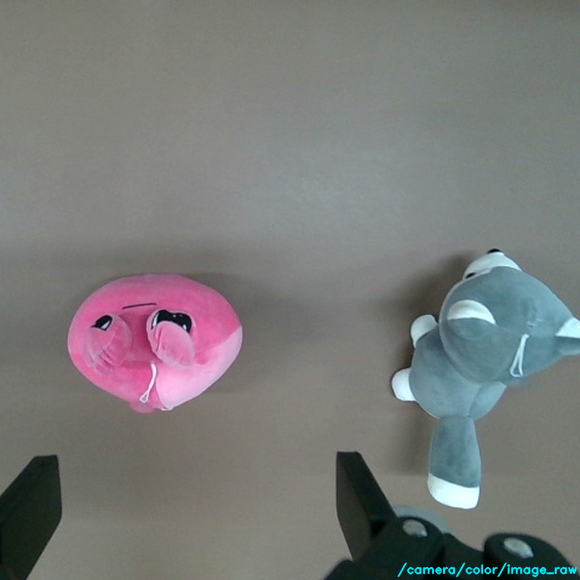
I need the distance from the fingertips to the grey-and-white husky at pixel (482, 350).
Around 37.6 cm, I'd say.
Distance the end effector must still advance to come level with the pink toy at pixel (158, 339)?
Around 24.7 cm to go.
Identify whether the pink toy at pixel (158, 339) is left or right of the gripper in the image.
Left, as far as I can tell.
